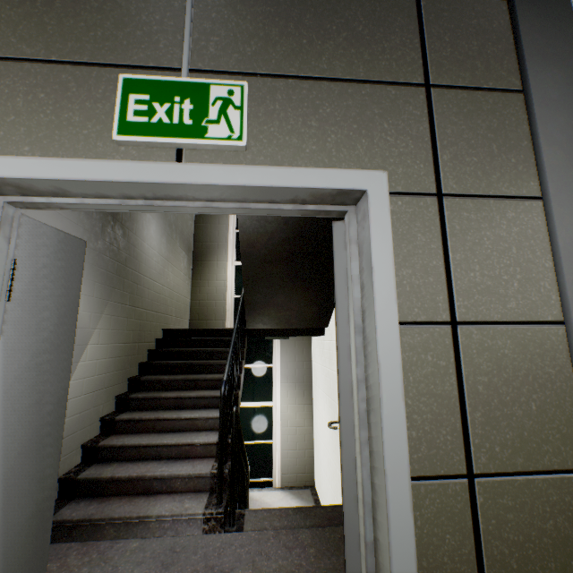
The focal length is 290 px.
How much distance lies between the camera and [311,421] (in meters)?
6.80

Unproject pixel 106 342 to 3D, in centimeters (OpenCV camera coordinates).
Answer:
(-209, 65, 333)

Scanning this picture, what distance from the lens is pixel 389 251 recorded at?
40.0 inches

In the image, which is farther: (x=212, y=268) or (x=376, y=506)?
(x=212, y=268)

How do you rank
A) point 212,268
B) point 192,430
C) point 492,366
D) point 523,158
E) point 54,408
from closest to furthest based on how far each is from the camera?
point 492,366 < point 523,158 < point 54,408 < point 192,430 < point 212,268

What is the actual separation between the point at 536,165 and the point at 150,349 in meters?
4.83

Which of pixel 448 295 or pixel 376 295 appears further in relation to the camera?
pixel 448 295

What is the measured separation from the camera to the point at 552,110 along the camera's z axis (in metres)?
1.20

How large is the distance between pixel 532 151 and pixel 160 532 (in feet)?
11.3

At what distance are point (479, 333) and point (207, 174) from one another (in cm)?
113

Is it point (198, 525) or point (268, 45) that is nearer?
point (268, 45)

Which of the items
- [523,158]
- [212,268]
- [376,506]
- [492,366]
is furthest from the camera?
[212,268]

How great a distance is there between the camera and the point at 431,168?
1.14 meters

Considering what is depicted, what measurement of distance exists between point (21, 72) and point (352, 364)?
5.49 ft

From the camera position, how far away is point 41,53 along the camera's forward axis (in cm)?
110

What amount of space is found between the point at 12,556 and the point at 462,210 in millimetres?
2238

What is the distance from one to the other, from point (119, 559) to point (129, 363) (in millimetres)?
2244

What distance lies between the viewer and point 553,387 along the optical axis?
102 cm

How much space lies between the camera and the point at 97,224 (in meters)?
3.12

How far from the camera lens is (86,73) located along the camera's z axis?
1099 millimetres

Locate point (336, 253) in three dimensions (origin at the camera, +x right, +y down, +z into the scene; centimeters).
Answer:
(22, -15, 128)

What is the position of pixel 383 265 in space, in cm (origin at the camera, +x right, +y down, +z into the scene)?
(34, -7, 100)

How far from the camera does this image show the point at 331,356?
5.01 m
